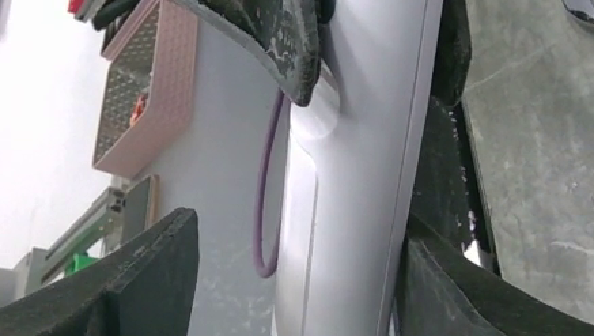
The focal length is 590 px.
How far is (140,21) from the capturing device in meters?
0.764

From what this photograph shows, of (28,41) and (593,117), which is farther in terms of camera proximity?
(28,41)

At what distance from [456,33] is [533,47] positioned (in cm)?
22.3

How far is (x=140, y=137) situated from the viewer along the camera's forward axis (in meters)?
0.687

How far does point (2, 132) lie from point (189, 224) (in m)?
2.507

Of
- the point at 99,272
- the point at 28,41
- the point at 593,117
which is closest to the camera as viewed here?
the point at 99,272

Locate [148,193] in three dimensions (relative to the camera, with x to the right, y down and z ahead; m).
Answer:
(-0.168, 0.029, 0.675)

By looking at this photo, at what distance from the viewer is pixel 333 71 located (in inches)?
4.33

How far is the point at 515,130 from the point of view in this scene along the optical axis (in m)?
0.303

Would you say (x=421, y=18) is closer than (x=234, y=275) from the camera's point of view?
Yes

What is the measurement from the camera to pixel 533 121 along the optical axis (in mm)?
295

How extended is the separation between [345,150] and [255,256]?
0.352 meters

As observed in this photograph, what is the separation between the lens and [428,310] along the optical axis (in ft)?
0.276

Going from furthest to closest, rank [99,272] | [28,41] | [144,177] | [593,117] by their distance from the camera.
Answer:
[28,41]
[144,177]
[593,117]
[99,272]

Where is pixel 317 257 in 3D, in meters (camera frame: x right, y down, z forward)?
(0.004, 0.019, 0.124)

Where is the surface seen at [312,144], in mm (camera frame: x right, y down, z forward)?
(3, -5, 118)

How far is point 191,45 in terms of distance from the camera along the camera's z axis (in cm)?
70.6

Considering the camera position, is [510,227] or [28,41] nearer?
[510,227]

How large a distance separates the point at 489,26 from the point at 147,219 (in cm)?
44.6

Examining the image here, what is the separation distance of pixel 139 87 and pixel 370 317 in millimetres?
763

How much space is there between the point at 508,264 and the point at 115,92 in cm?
65.8

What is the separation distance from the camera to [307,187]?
12.2cm

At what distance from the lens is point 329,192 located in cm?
11.7
